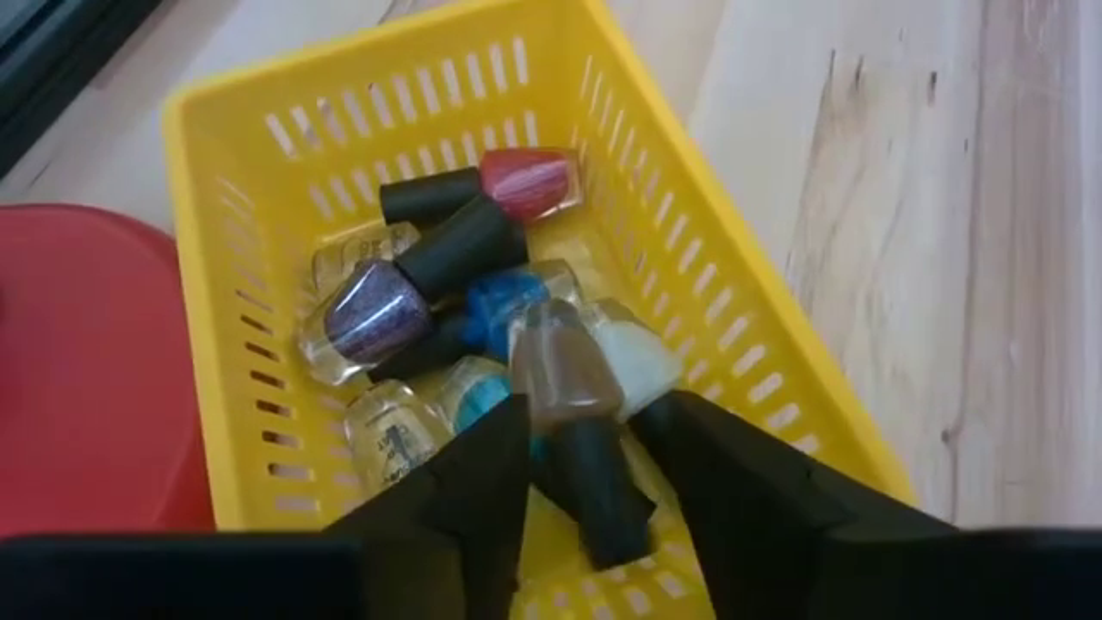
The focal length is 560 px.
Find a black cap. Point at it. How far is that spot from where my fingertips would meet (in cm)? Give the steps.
Where the fingertips would meet: at (606, 413), depth ≈ 11.0 cm
Black cap: at (419, 200), depth ≈ 16.9 cm
Forward = object depth - fingertip depth = 16.9 - 11.0 = 5.9 cm
Right of the fingertips ≈ -5.1 cm
Down from the fingertips ≈ -5.4 cm
Straight-line distance = √(forward² + right² + down²) = √(5.9² + (-5.1)² + (-5.4)²) = 9.5 cm
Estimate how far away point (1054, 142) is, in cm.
19.4
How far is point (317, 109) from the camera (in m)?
0.150
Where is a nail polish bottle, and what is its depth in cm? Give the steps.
Position in the image: (396, 429)
Edge pixels: (353, 456), (427, 404)
Apparent size = √((427 - 353)² + (456 - 404)²) = 90 px
Physical size ≈ 2.2 cm
Distance from the camera = focal length · physical size / apparent size = 560 · 2.2 / 90 = 13.7 cm
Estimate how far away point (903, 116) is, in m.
0.201
